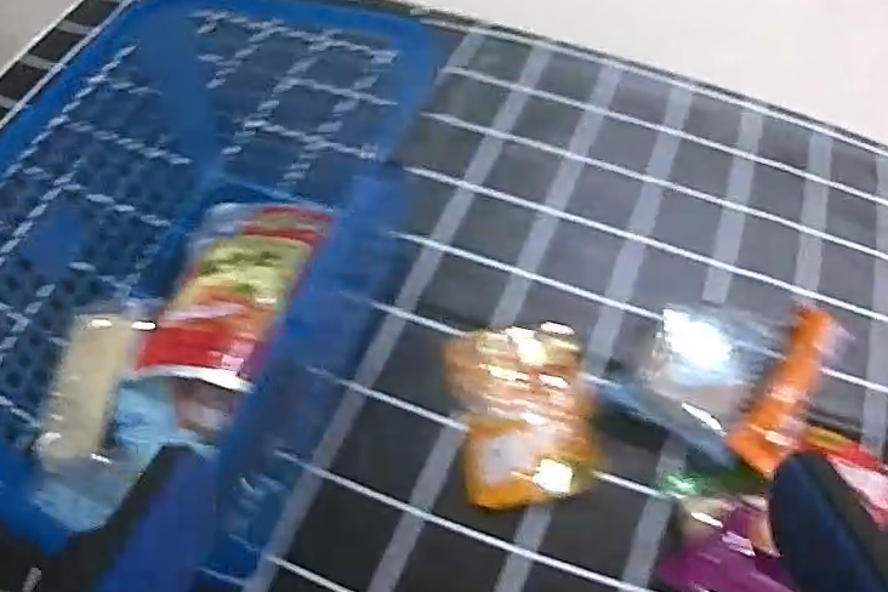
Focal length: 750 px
Q1. To push the purple pack near (735, 591) aside, should the gripper travel along the right or left part of the frame?
1: left
2: right
A1. 2

Q2. Should a rope on the basket near (27, 251) be pulled rightwards to centre it in the frame?
1: yes
2: no
A2. 1

Q3. In top-left-origin pixel coordinates, is the y of the purple pack near (735, 591) minus the y of the orange pack near (523, 409) positive or negative?
1: positive
2: negative
A3. 1

